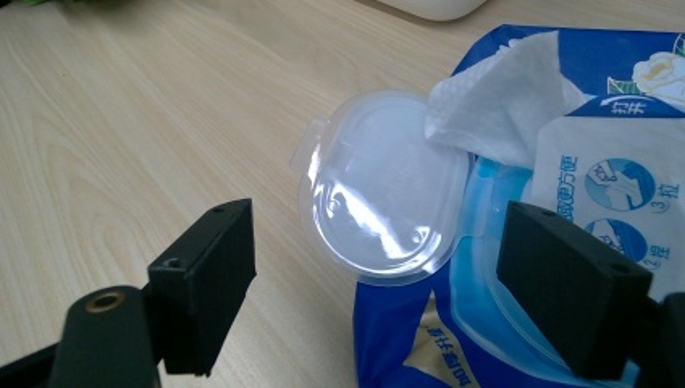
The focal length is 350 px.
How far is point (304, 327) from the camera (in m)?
0.15
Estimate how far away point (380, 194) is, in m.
0.14
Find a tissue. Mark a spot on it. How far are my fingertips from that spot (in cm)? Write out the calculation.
Where the fingertips would meet: at (369, 221), depth ≈ 11.2 cm
Tissue: at (493, 104), depth ≈ 12.2 cm
Ahead = object depth - fingertip depth = 12.2 - 11.2 = 1.0 cm
Right of the fingertips ≈ 4.4 cm
Down from the fingertips ≈ -4.0 cm
Total distance = √(ahead² + right² + down²) = √(1.0² + 4.4² + (-4.0)²) = 6.0 cm
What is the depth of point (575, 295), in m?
0.07
